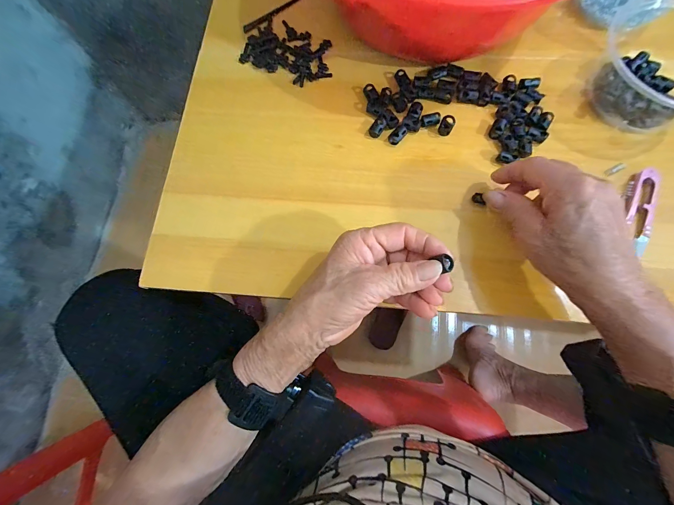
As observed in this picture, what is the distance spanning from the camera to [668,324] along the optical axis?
179 millimetres

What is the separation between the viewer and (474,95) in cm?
31.5

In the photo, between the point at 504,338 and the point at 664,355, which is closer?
the point at 664,355

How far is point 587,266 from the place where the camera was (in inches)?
7.82

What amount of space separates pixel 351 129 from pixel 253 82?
0.432ft

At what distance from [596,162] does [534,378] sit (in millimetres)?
418

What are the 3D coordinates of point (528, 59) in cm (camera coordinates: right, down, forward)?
(21.9, -22.1, 33.0)

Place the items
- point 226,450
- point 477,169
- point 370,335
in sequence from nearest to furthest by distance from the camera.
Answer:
point 226,450
point 477,169
point 370,335

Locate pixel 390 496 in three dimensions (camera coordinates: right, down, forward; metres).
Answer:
(0.043, 0.197, 0.232)

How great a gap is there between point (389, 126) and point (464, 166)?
0.090 meters

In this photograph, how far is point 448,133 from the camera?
0.309 metres

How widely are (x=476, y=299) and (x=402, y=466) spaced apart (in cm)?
16.4

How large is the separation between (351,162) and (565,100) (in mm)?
246

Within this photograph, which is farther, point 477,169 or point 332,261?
point 477,169

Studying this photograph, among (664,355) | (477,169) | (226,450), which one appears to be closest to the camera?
(664,355)

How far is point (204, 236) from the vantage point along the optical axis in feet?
1.000

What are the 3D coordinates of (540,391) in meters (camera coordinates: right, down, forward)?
(0.364, 0.249, 0.516)

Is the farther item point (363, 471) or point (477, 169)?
point (477, 169)

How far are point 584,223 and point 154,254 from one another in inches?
14.77

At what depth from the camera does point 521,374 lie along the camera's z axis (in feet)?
1.808

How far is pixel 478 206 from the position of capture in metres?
0.291

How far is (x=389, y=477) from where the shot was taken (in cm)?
25.0

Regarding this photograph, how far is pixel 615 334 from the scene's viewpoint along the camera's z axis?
0.198 metres
